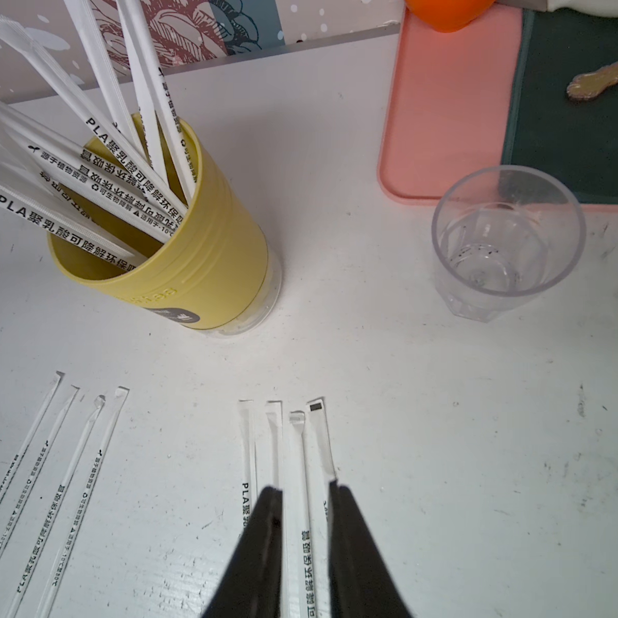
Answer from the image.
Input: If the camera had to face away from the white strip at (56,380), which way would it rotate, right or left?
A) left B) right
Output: B
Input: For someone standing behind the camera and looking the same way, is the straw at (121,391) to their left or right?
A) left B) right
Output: A
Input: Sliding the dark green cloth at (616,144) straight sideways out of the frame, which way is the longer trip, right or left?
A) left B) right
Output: A
